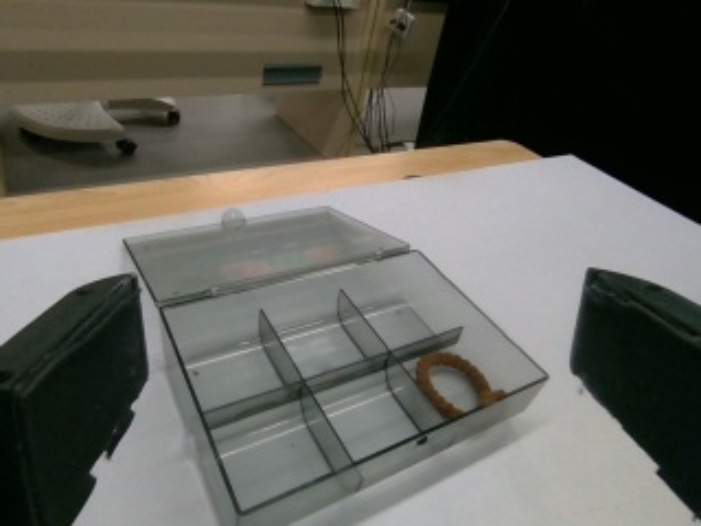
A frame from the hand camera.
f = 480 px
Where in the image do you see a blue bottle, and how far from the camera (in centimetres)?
Not in view
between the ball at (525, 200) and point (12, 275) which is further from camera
Not in the image
